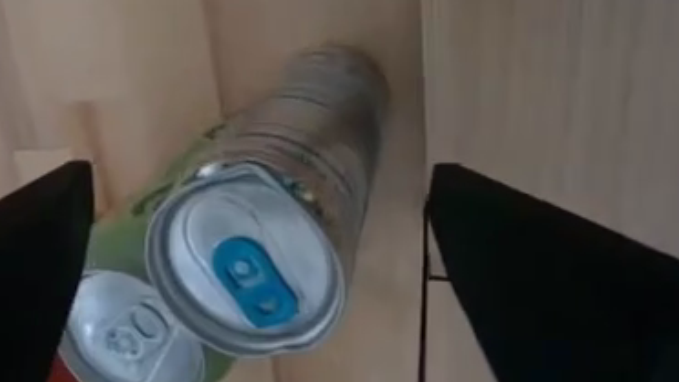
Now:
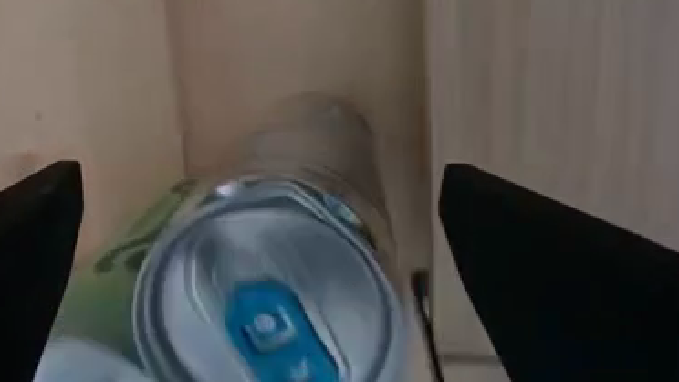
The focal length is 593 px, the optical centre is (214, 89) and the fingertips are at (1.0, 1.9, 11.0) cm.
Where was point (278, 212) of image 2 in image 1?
[249, 186]
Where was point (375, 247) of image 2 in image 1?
[323, 217]
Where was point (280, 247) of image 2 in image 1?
[250, 213]
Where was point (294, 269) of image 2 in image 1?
[262, 229]
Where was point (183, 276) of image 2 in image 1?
[181, 231]
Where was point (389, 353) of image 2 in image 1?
[336, 295]
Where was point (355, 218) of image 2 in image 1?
[308, 194]
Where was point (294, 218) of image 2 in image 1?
[261, 191]
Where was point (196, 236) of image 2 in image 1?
[187, 203]
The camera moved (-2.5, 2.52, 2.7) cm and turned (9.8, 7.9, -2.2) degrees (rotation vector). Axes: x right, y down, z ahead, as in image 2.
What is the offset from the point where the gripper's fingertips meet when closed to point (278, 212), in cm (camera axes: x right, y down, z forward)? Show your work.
Same point in image 1: (249, 186)
Lens distortion: small
With the camera's turn undone = (249, 186) rotated by (-9.8, -7.9, 2.2) degrees = (161, 294)
Parallax in x = 161 - 278 = -117 px
Pixels from centre = 161 - 214 = -53 px
Depth = (focal length * move right - pixels from centre * move ahead) / parallax = (593 * (-2.5) - (-53) * 2.7) / (-117) = (-1482.5 - (-143.1)) / (-117) = -1339.4 / (-117) = 11.4 cm
Right of the camera = (x - centre x) * depth / focal length = (278 - 214) * 11.4 / 593 = 1.2 cm
Down from the camera = (y - centre y) * depth / focal length = (212 - 89) * 11.4 / 593 = 2.4 cm
From the fingertips = (right, down, depth) - fingertips = (1.2, 2.4, 11.4) - (1.0, 1.9, 11.0) = (0.2, 0.5, 0.4) cm
Would the fingertips close on that exact spot? yes
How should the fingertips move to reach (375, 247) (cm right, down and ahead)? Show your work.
Same point in image 1: (323, 217)
Lens distortion: small
With the camera's turn undone = (323, 217) rotated by (-9.8, -7.9, 2.2) degrees = (236, 328)
Parallax in x = 236 - 375 = -139 px
Pixels from centre = 236 - 214 = 22 px
Depth = (focal length * move right - pixels from centre * move ahead) / parallax = (593 * (-2.5) - 22 * 2.7) / (-139) = (-1482.5 - 59.4) / (-139) = -1541.9 / (-139) = 11.1 cm
Right of the camera = (x - centre x) * depth / focal length = (375 - 214) * 11.1 / 593 = 3.0 cm
Down from the camera = (y - centre y) * depth / focal length = (247 - 89) * 11.1 / 593 = 3.0 cm
From the fingertips = (right, down, depth) - fingertips = (3.0, 3.0, 11.1) - (1.0, 1.9, 11.0) = (2.0, 1.1, 0.1) cm
Would the fingertips close on that exact spot? maybe
